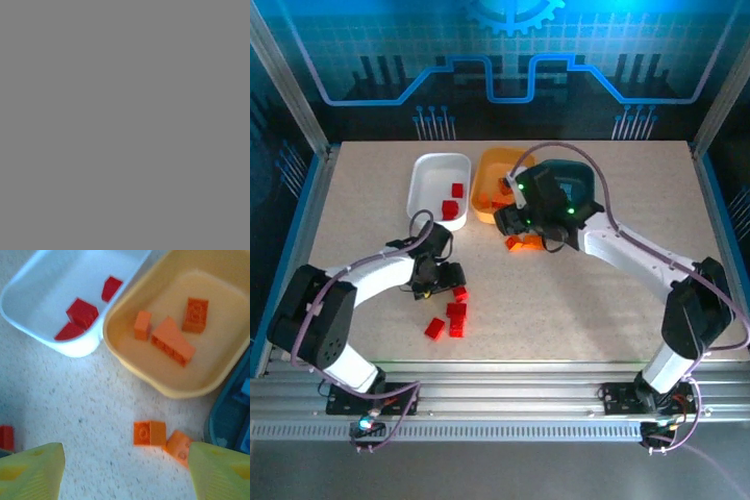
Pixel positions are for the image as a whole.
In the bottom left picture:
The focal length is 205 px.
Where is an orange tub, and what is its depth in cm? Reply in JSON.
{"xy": [216, 354], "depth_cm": 29.9}
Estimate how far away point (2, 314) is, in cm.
28.4
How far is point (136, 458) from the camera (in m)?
0.267
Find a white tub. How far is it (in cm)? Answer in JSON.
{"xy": [81, 345], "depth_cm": 27.8}
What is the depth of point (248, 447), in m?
0.240
